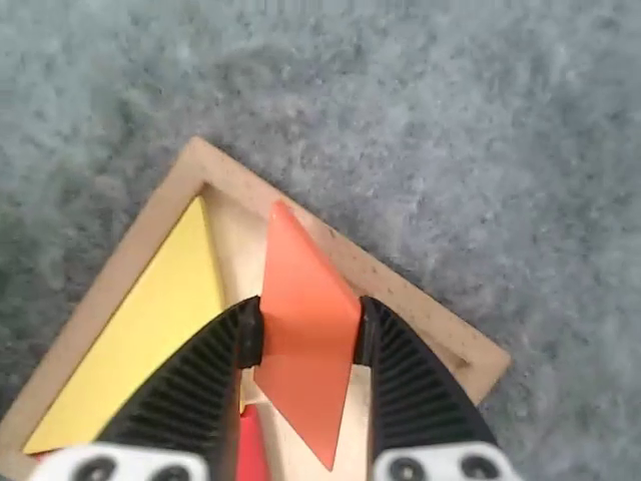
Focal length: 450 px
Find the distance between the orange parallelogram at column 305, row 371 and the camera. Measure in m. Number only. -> 0.122
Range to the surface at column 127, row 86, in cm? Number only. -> 13.8
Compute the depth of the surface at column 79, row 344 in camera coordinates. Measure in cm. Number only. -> 14.1
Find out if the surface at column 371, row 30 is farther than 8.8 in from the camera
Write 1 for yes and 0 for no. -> 0
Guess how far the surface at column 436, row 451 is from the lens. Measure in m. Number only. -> 0.078
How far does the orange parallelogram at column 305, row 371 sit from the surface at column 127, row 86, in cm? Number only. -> 9.9
